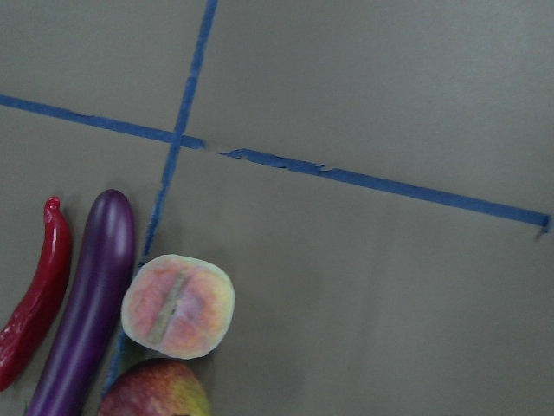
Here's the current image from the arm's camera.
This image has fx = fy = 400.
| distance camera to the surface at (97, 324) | 31 cm |
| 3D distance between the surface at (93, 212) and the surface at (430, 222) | 27 cm |
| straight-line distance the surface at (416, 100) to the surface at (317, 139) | 9 cm |
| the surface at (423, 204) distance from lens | 32 cm |
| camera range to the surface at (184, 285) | 28 cm |
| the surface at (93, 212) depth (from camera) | 33 cm |
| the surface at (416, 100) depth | 33 cm |
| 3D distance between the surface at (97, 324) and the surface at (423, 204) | 27 cm |
